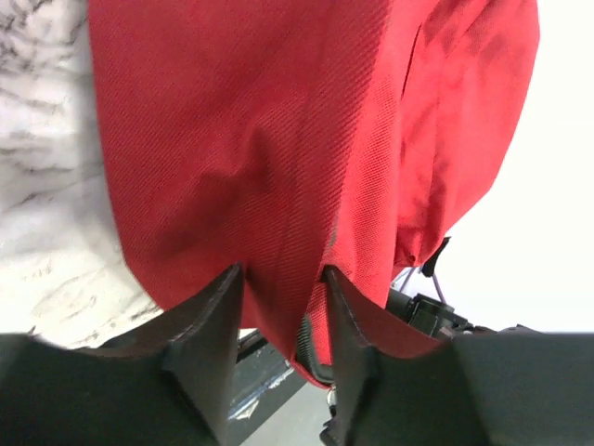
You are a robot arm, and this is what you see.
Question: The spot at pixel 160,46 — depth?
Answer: Maybe 13.5 cm.

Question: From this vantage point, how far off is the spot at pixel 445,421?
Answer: The spot at pixel 445,421 sits about 3.6 cm away.

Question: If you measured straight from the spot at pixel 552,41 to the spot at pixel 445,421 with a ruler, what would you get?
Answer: Looks like 83.2 cm.

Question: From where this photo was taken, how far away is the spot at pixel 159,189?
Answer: Looks like 15.0 cm.

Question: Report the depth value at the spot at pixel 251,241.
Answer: Roughly 14.0 cm.

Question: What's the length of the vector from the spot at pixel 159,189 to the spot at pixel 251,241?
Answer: ~4.6 cm

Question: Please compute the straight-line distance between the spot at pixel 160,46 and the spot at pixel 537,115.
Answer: Just about 75.2 cm.

